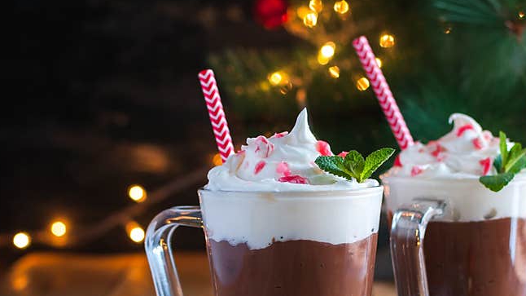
| 3D distance between the hot chocolate at (291, 276) and the mint leaf sprig at (355, 164) | 5.8 centimeters |
| 3D distance between the red and white striped straw at (383, 92) and point (335, 223) | 12.7 centimeters |
| 3D distance between point (431, 196) and point (269, 241) | 10.4 centimeters |
| sensor-to-mint leaf sprig at (355, 164) distance | 55.5 centimeters |
| the red and white striped straw at (383, 92) camera range | 65.4 centimeters |
